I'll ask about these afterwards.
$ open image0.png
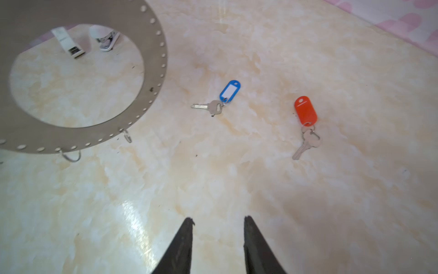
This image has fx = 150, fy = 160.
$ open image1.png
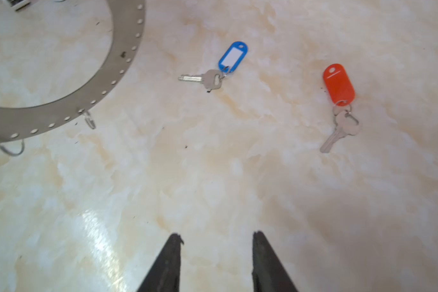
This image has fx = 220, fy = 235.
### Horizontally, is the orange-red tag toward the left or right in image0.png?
right

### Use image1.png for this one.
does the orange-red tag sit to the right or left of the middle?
right

